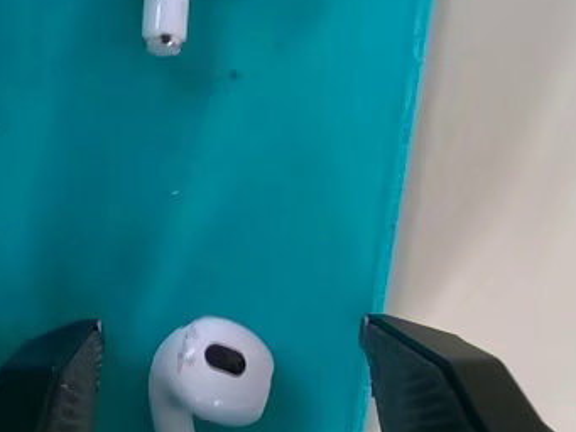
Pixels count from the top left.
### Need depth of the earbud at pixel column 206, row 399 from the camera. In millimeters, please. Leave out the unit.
104

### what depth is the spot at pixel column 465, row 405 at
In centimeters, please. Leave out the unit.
7.2

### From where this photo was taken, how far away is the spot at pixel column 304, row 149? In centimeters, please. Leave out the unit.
11.9

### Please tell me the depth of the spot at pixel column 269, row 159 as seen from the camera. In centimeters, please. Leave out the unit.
11.7

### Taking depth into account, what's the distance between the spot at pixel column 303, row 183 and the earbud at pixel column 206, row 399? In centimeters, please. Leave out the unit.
4.1

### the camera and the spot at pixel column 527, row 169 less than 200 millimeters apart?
Yes.

